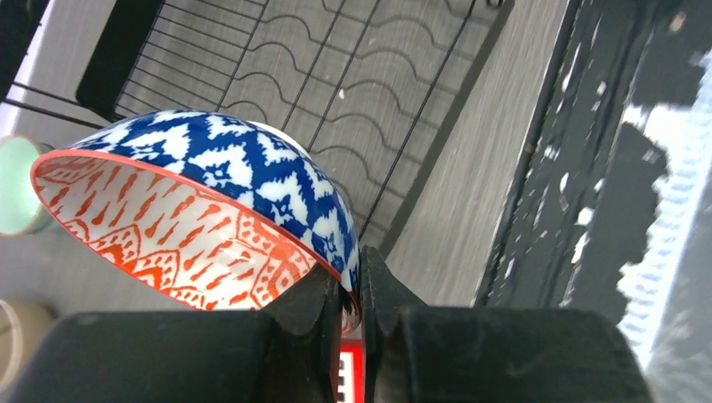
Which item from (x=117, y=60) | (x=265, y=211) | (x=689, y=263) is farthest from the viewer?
(x=117, y=60)

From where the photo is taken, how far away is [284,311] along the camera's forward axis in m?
0.076

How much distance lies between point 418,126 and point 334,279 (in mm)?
275

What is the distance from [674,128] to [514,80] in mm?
134

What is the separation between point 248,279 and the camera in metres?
0.180

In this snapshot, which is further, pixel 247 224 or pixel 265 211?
pixel 247 224

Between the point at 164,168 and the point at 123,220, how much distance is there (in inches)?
3.38

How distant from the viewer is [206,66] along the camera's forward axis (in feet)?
1.390

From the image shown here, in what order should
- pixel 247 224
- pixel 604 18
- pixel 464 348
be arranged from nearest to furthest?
pixel 464 348 < pixel 247 224 < pixel 604 18

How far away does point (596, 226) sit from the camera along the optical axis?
0.307 meters

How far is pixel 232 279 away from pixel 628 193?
1.047ft

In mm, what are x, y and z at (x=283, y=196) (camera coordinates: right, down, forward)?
(-20, -2, 99)

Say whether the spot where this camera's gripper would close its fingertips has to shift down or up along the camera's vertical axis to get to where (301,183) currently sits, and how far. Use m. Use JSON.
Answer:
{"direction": "up", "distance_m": 0.024}

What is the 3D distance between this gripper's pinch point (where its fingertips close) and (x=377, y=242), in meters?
0.198

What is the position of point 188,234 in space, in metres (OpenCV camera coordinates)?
(-0.080, 0.015, 0.173)

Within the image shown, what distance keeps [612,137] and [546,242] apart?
4.20 inches

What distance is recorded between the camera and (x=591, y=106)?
31.9 centimetres

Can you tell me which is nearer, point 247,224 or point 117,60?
point 247,224

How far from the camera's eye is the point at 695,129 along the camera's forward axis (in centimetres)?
29.3

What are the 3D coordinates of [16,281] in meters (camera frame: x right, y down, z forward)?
(-0.486, 0.111, 0.514)

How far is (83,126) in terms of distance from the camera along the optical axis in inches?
19.89

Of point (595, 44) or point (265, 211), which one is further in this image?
point (595, 44)

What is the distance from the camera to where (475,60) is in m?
0.317

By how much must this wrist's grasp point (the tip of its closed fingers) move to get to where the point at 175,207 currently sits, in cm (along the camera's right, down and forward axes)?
(-8.1, -1.6, 1.7)

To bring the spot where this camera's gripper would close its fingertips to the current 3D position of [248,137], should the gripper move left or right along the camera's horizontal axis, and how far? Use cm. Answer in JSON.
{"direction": "left", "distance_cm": 2.9}

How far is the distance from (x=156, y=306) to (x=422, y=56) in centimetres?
41.7

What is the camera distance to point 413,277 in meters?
0.351
